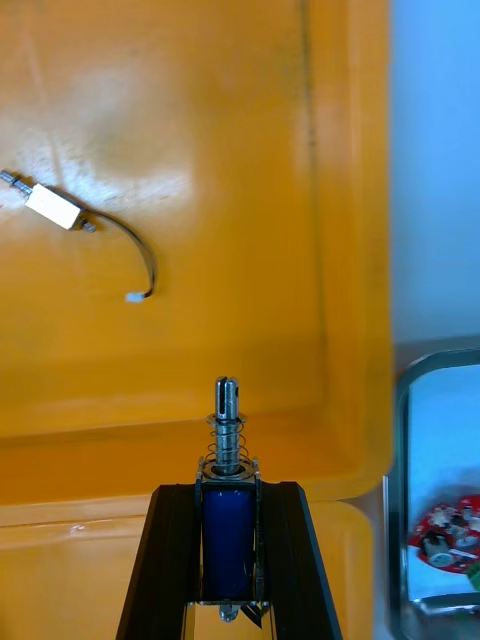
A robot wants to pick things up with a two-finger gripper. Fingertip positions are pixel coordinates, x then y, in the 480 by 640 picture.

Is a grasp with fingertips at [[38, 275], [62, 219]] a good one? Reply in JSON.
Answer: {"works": false, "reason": "finger_hits_object"}

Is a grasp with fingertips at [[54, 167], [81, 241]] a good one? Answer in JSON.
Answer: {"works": true}

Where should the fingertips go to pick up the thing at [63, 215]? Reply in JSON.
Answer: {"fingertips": [[51, 233], [75, 178]]}

